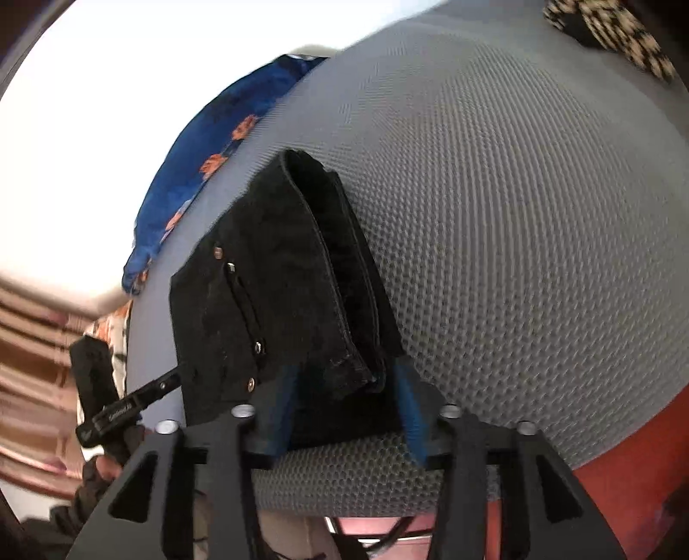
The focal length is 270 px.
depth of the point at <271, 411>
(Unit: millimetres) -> about 78 mm
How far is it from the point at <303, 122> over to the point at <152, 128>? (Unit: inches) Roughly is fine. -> about 16 in
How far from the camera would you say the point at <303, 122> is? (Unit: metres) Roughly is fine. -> about 0.30 m
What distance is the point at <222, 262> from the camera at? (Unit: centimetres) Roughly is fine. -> about 19 cm
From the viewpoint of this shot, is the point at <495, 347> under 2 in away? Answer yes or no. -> no
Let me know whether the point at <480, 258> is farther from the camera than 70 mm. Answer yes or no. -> yes
